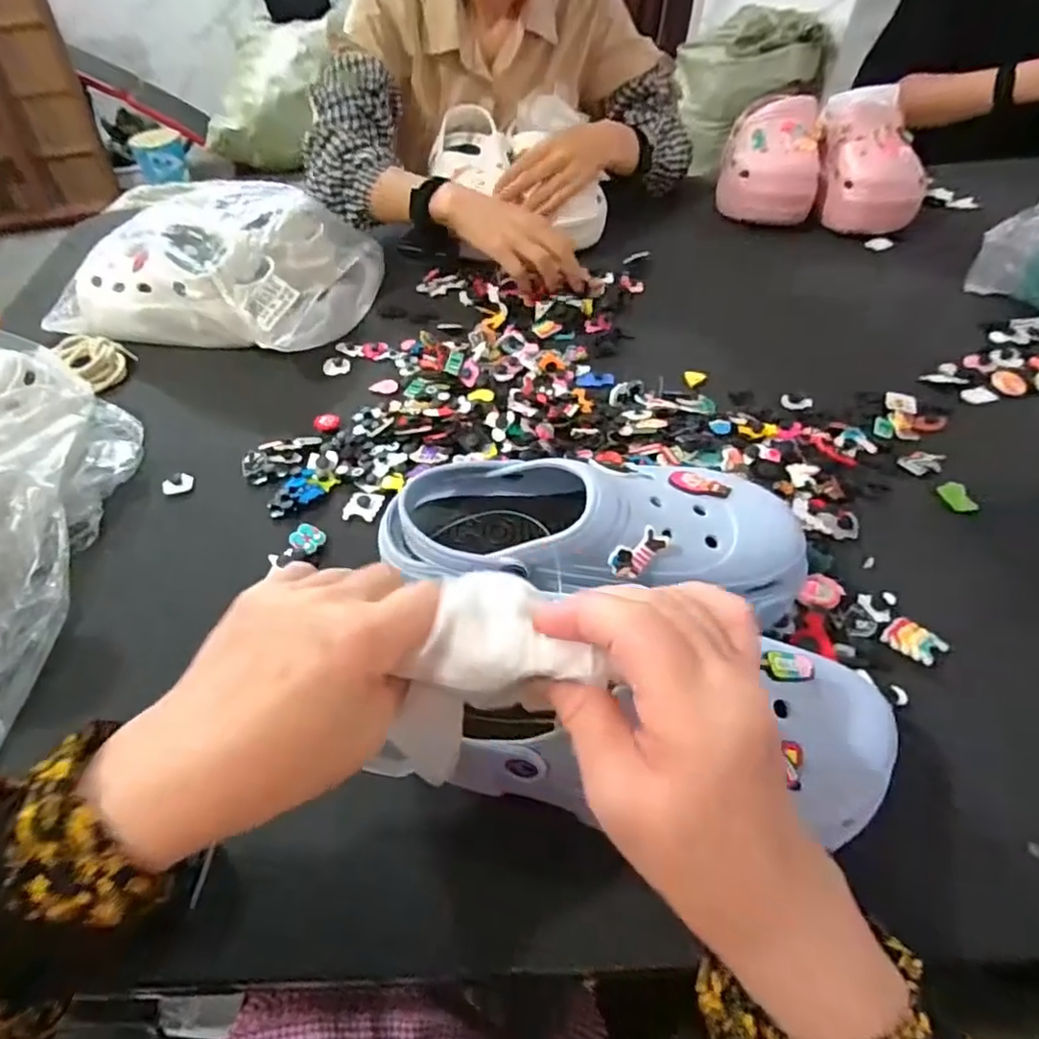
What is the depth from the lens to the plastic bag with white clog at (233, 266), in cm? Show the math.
Edge pixels: (82, 260), (383, 277)
Physical span across the view: about 34.8 cm
Apparent span = sqrt((383 - 82)^2 + (277 - 260)^2) = 301 px
Focal length: about 620 px
Depth = focal length * physical span / apparent span = 620 * 34.8 / 301 = 71.7 cm
